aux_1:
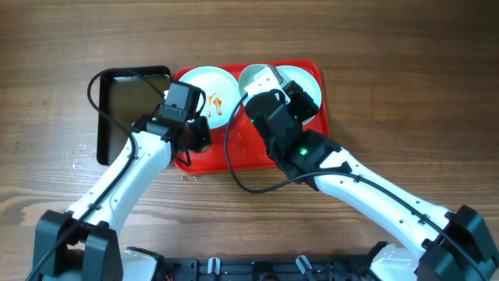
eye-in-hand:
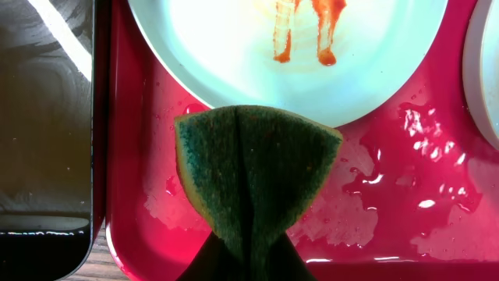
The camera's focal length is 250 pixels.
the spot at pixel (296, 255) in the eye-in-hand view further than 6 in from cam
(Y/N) N
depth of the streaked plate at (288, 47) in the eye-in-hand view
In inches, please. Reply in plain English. The streaked plate at (288, 47) in the eye-in-hand view sits about 6.2 in away.
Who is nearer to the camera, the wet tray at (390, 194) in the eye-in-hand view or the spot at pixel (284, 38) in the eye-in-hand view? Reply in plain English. The spot at pixel (284, 38) in the eye-in-hand view is nearer.
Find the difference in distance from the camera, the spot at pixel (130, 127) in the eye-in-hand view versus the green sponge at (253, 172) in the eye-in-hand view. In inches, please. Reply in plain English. Roughly 3.2 in farther from the camera.
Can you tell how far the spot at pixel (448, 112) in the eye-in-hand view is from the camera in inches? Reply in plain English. About 7.0 in from the camera.
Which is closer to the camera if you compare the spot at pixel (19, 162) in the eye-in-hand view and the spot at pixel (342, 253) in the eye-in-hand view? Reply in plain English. Looks like the spot at pixel (19, 162) in the eye-in-hand view.
